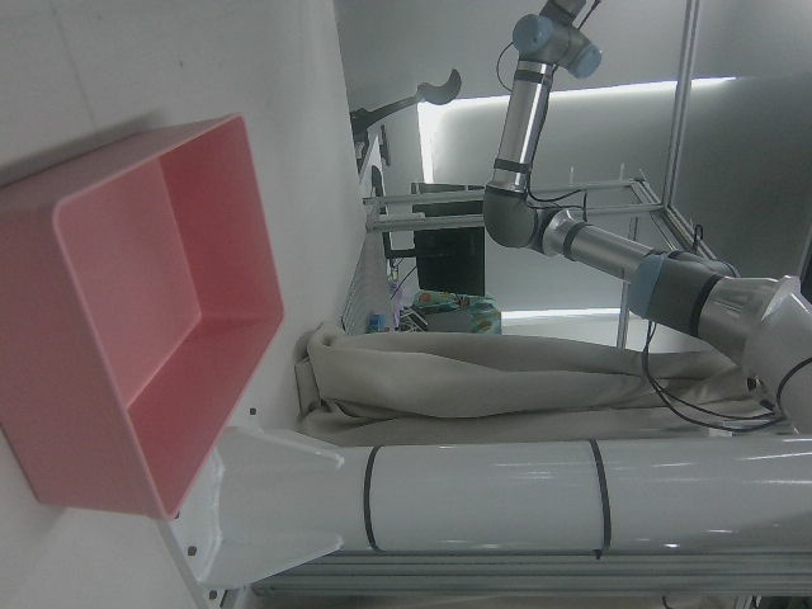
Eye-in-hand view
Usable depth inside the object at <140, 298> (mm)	99
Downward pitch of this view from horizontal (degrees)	7
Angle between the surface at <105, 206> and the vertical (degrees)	89
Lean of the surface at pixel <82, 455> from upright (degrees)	2
